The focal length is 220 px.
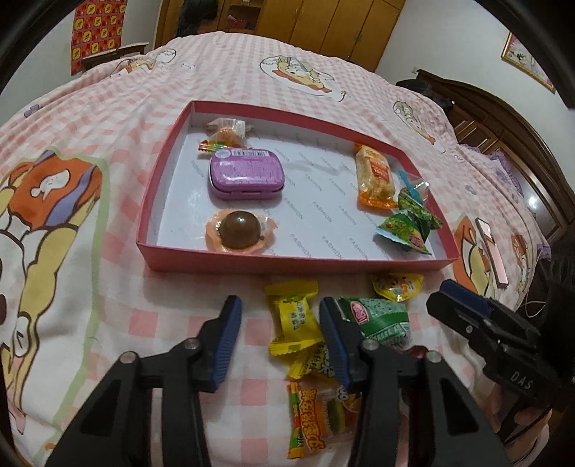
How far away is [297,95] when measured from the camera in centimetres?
40.2

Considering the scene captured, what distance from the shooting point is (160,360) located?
6.9 cm

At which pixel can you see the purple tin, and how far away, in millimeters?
(246,174), 156 millimeters

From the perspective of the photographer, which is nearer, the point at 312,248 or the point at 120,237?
the point at 120,237

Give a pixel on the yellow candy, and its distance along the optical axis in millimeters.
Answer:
(295,319), 116 millimeters

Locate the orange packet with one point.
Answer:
(373, 174)

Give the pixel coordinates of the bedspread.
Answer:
[54, 323]

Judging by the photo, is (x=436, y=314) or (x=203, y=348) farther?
(x=436, y=314)

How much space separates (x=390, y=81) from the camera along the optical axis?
1.817 metres

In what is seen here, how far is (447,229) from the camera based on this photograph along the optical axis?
0.193 m

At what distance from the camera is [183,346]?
0.074 m

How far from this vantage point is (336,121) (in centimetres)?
34.7

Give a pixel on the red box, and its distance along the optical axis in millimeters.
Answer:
(359, 260), 128 millimeters

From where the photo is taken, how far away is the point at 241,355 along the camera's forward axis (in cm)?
11.3

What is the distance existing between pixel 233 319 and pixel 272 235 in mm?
73

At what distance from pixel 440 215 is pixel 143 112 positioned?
356 millimetres

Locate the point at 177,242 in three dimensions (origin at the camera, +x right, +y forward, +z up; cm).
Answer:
(-6.7, 13.5, 0.2)

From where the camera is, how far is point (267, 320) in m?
0.129

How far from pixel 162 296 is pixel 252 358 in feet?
0.209

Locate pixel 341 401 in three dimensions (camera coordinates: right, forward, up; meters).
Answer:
(0.036, 0.099, -0.089)

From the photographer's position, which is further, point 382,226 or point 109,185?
point 382,226

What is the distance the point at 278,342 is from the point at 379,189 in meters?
0.177

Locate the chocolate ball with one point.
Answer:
(239, 230)
